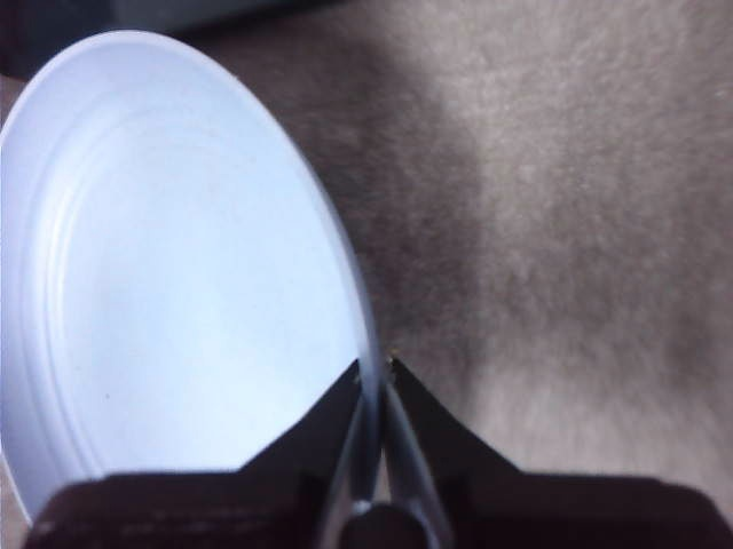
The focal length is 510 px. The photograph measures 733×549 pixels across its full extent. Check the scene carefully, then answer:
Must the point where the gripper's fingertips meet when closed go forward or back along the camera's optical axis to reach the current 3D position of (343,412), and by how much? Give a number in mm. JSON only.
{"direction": "back", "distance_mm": 24}

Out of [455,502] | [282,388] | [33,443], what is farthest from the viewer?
[33,443]

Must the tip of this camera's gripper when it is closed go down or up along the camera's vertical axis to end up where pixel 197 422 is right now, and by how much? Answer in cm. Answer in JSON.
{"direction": "down", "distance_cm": 2.3}

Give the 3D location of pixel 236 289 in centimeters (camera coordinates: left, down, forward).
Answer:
(4.5, 0.6, 16.8)

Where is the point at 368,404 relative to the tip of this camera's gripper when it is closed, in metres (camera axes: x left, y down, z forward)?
(0.003, -0.001, -0.011)

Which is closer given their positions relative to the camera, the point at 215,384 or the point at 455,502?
the point at 455,502

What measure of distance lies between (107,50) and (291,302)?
0.096m

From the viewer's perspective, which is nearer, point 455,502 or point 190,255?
point 455,502

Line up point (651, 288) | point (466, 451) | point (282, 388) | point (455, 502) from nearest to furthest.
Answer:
point (455, 502) → point (466, 451) → point (651, 288) → point (282, 388)

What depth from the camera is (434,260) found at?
0.157 metres

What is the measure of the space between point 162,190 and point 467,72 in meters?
0.108

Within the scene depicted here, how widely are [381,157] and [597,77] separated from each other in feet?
0.210

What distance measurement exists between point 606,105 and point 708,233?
0.131 feet

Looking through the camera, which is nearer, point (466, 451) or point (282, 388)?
point (466, 451)

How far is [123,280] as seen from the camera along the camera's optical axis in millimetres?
197

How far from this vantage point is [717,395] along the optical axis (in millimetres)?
124

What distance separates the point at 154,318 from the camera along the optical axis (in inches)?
7.51

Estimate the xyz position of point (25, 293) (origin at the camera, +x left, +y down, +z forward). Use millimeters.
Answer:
(144, 8, 213)

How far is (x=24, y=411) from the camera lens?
8.22 inches

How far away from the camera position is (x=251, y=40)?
185mm

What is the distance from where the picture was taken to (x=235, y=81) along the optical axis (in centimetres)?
14.7

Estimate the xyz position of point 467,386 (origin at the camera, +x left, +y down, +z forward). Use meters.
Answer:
(-0.028, 0.034, 0.154)

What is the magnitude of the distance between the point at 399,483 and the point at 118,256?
0.144 m

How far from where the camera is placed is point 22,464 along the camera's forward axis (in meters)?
0.203

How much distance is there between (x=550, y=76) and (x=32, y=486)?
0.766 feet

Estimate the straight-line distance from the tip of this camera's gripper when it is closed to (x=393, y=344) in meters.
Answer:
0.043

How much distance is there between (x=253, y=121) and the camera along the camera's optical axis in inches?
5.78
